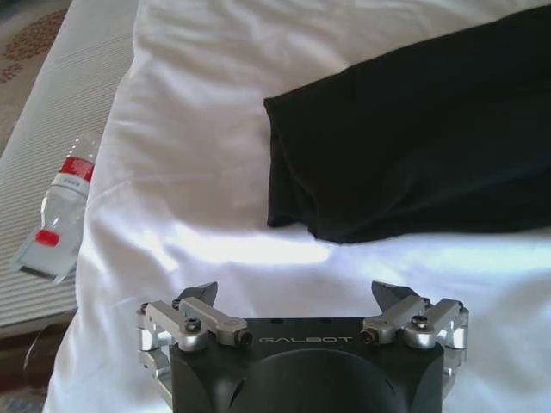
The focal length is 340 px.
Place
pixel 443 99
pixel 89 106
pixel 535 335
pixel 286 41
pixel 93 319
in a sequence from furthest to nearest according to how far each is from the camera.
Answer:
pixel 89 106 → pixel 286 41 → pixel 443 99 → pixel 93 319 → pixel 535 335

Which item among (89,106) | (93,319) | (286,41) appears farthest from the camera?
(89,106)

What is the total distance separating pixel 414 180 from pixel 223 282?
0.153 m

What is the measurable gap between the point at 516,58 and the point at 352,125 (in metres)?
0.148

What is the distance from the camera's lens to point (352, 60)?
1.169 feet

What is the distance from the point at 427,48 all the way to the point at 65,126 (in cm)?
75.9

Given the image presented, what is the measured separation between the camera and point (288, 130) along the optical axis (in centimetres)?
30.3

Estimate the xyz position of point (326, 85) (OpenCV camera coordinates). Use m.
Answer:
(0.047, -0.118, 0.320)

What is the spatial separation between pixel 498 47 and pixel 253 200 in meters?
0.249

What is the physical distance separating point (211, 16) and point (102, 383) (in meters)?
0.464

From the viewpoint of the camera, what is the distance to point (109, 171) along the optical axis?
33.7 cm

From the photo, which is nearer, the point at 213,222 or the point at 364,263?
the point at 364,263

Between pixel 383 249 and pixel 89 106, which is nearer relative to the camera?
pixel 383 249

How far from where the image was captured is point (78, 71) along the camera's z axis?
2.861ft

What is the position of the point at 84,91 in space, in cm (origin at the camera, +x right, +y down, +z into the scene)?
(-46.5, -28.7, 81.1)

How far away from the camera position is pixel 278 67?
0.378 meters

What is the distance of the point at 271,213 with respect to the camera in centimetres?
25.9

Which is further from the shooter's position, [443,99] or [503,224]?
[443,99]

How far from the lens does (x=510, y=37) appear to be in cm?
29.3

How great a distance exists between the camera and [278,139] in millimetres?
307

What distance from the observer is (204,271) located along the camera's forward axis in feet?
0.827

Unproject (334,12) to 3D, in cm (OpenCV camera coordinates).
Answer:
(7.1, -24.6, 41.8)

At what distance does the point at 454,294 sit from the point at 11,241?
0.709 meters
